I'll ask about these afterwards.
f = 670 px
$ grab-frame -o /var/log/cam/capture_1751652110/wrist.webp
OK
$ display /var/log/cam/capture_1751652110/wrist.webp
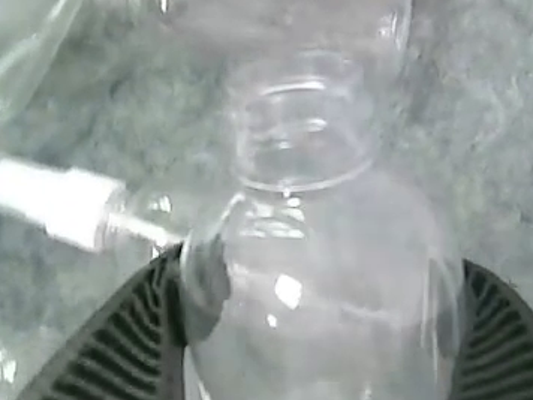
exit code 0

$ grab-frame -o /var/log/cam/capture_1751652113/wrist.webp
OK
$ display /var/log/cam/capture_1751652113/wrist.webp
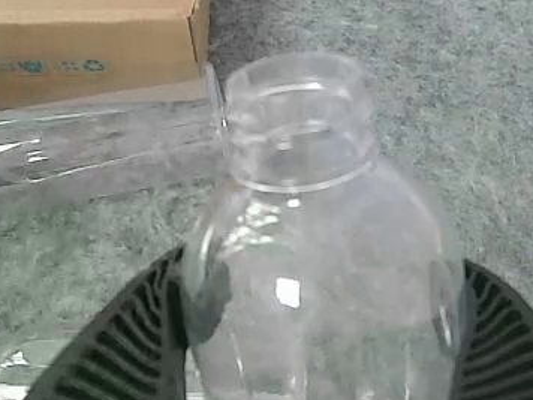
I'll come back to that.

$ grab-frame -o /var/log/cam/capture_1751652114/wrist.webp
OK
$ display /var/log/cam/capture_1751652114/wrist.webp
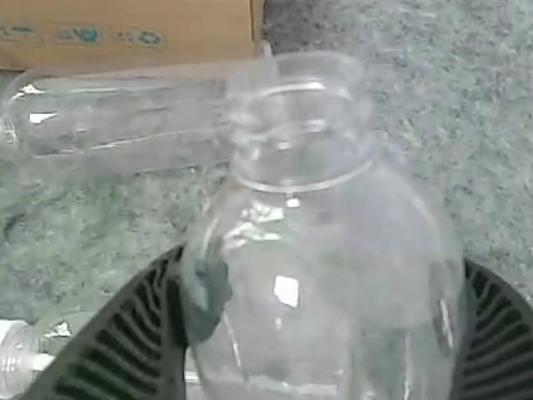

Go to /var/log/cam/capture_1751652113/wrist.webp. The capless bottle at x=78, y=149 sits 273 mm from the camera.
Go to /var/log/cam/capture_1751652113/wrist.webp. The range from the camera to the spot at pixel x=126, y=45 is 245 mm.
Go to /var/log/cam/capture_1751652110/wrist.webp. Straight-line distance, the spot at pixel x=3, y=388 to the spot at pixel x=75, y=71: 115 mm.
